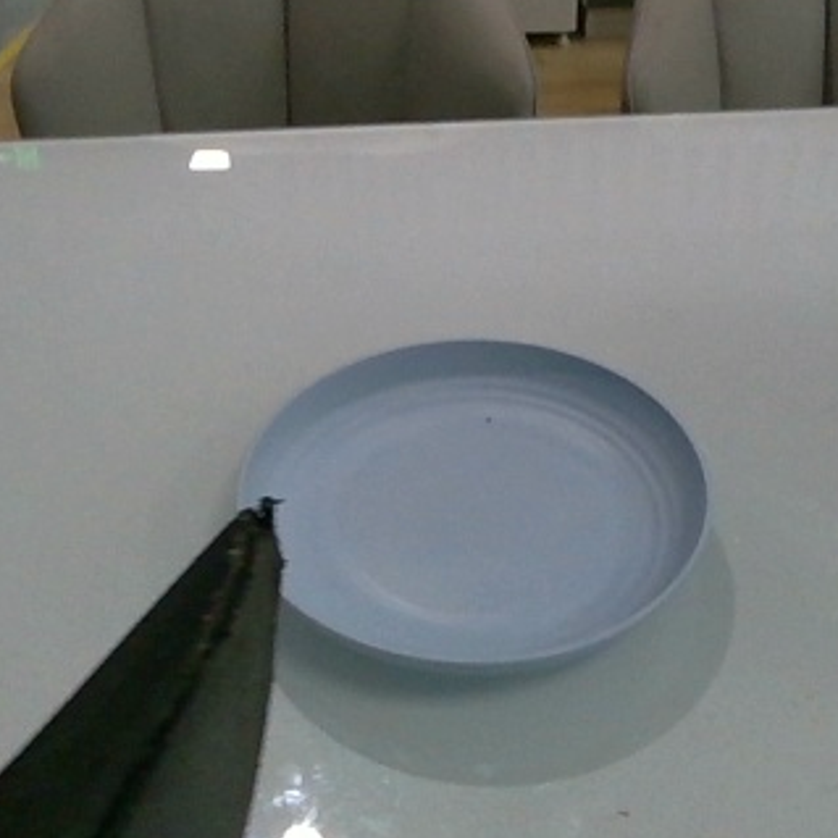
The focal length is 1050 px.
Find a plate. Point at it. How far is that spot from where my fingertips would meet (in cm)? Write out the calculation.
Where the fingertips would meet: at (534, 497), depth ~ 10.2 cm
Plate: at (489, 503), depth ~ 46.1 cm
Ahead = object depth - fingertip depth = 46.1 - 10.2 = 35.9 cm
Right of the fingertips ~ 1.2 cm
Down from the fingertips ~ 7.8 cm
Straight-line distance = sqrt(ahead**2 + right**2 + down**2) = sqrt(35.9**2 + 1.2**2 + 7.8**2) = 36.8 cm
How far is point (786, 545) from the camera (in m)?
0.437
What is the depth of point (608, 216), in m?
0.704
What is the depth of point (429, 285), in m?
0.633
